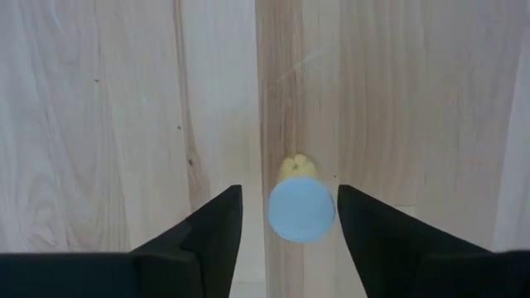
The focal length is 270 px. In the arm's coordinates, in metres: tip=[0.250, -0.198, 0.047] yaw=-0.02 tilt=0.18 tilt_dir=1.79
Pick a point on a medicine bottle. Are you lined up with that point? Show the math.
Medicine bottle: pixel (300, 209)
Spot straight below the gripper: (291, 198)
Offset right in the picture ≈ 0.003 m
Offset up in the picture ≈ -0.004 m
Picture right, in the arm's axes = (cos(yaw), sin(yaw)) = (cos(-0.02), sin(-0.02)) = (1.000, -0.020)
Picture up, in the arm's axes = (-sin(yaw), cos(yaw)) = (0.020, 1.000)
Move = offset right · picture right + offset up · picture up = 0.003 · (1.000, -0.020) + (-0.004) · (0.020, 1.000) = (0.003, -0.004) m
Target = tip + move = (0.250, -0.198) + (0.003, -0.004) = (0.253, -0.202) m
Length of the move = √(0.003² + (-0.004)²) = 0.005 m
Lined up (within 0.02 m)? 0.005 < 0.02, so yes
